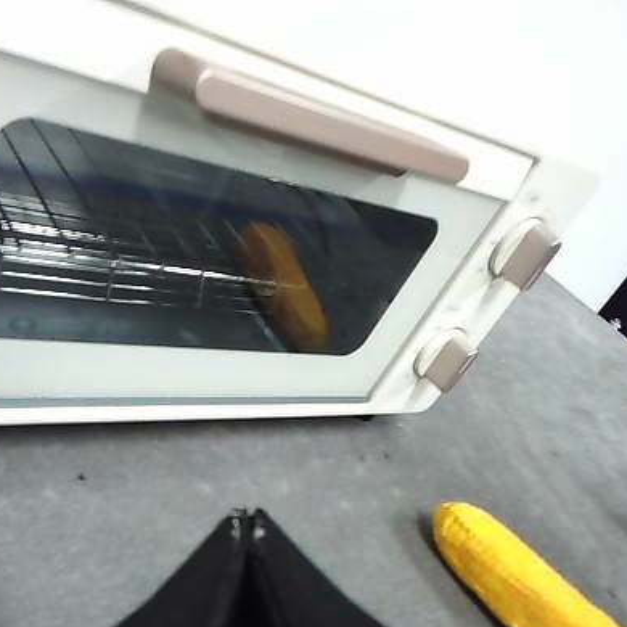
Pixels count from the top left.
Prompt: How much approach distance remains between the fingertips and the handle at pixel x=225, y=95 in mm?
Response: 142

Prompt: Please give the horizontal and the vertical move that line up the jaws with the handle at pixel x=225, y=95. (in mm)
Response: left by 8 / up by 76

